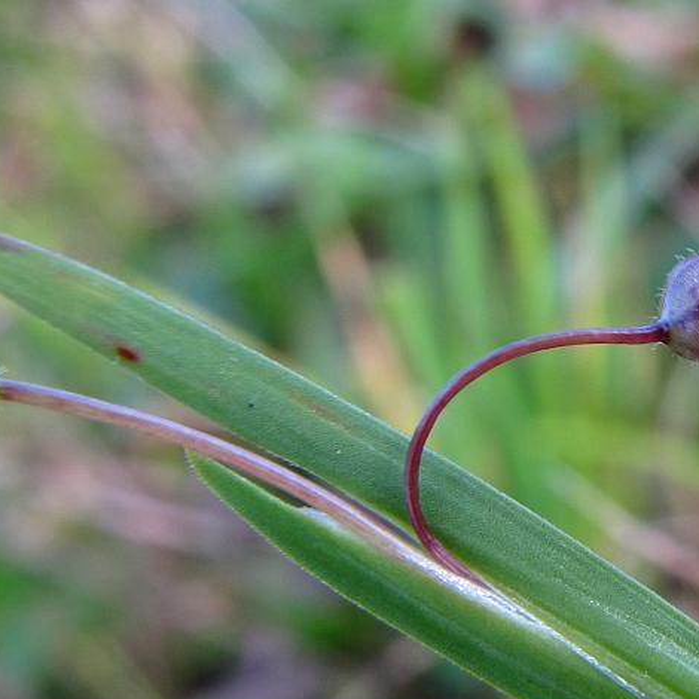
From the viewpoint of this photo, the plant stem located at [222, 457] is 2 inches away.
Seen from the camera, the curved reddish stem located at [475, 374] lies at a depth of 2 inches.
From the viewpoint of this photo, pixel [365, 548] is 2 inches away.
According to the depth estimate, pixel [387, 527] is 2 inches from the camera.
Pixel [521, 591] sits 2 inches from the camera.
